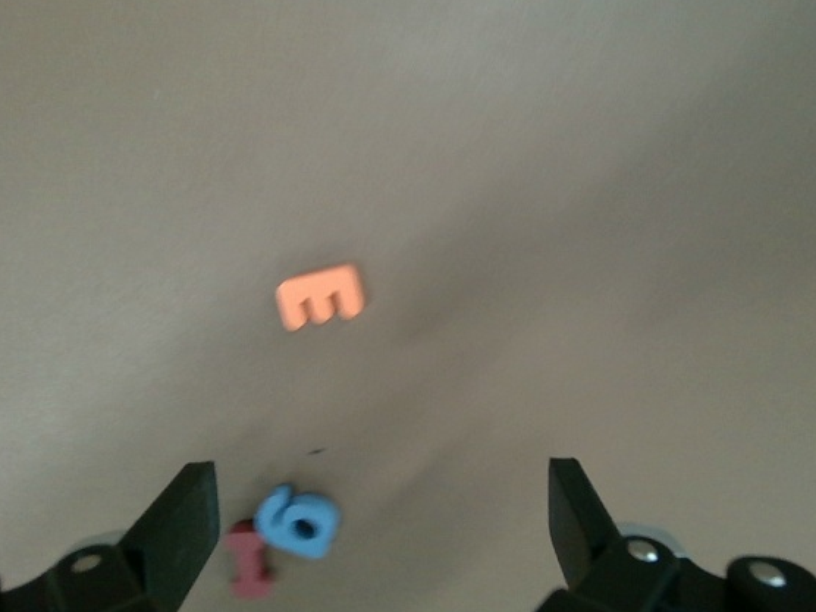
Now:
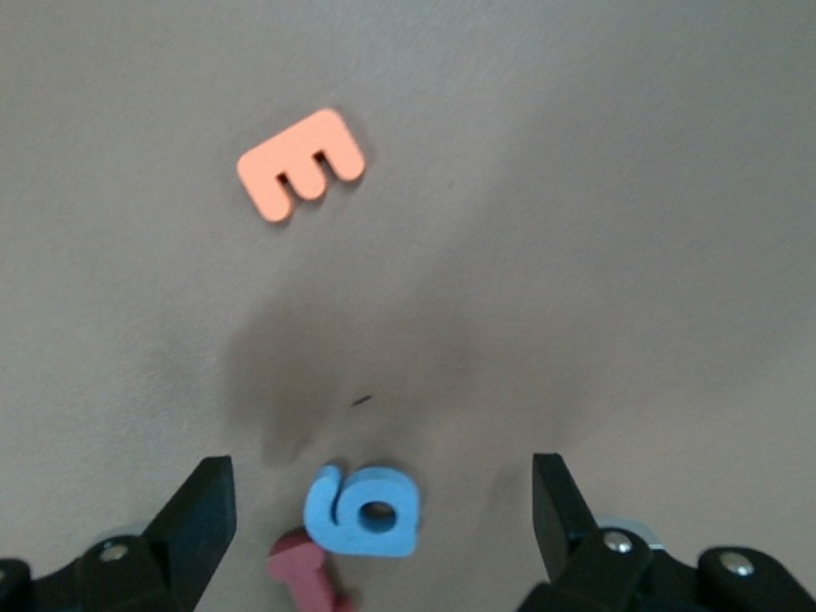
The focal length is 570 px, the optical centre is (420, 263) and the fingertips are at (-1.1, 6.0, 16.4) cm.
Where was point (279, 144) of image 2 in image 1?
[309, 282]
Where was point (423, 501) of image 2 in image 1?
[341, 523]
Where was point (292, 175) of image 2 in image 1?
[312, 303]
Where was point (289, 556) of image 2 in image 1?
[239, 537]
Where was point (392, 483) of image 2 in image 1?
[322, 509]
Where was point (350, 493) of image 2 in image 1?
[290, 509]
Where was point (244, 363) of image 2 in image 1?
[237, 417]
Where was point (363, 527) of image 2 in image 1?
[293, 533]
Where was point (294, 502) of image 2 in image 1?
[252, 503]
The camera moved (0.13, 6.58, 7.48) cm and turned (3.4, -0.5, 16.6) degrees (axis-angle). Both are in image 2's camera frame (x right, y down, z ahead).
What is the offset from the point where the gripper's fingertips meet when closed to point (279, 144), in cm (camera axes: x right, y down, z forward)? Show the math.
Match in image 1: (309, 282)
Lens distortion: small
With the camera's turn undone = (309, 282) rotated by (-3.4, 0.5, -16.6) degrees = (328, 346)
Shift in y = 346 − 144 = 202 px
Pixels from centre = 346 − 263 = 83 px
Depth = (focal length × move down − pixels from centre × move ahead) / shift = (570 × 6.58 − 83 × 7.48) / 202 = (3750.6 − 620.84) / 202 = 3129.76 / 202 = 15.5 cm
Right of the camera = (x − centre x) × depth / focal length = (279 − 420) × 15.5 / 570 = -3.8 cm
Down from the camera = (y − centre y) × depth / focal length = (144 − 263) × 15.5 / 570 = -3.2 cm
From the fingertips = (right, down, depth) − fingertips = (-3.8, -3.2, 15.5) − (-1.1, 6.0, 16.4) = (-2.7, -9.2, -0.9) cm
Between the fingers? no
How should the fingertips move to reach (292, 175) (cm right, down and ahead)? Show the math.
Match in image 1: (312, 303)
Lens distortion: small
With the camera's turn undone = (312, 303) rotated by (-3.4, 0.5, -16.6) degrees = (337, 365)
Shift in y = 365 − 175 = 190 px
Pixels from centre = 365 − 263 = 102 px
Depth = (focal length × move down − pixels from centre × move ahead) / shift = (570 × 6.58 − 102 × 7.48) / 190 = (3750.6 − 762.96) / 190 = 2987.64 / 190 = 15.7 cm
Right of the camera = (x − centre x) × depth / focal length = (292 − 420) × 15.7 / 570 = -3.5 cm
Down from the camera = (y − centre y) × depth / focal length = (175 − 263) × 15.7 / 570 = -2.4 cm
From the fingertips = (right, down, depth) − fingertips = (-3.5, -2.4, 15.7) − (-1.1, 6.0, 16.4) = (-2.4, -8.4, -0.7) cm
Between the fingers? no
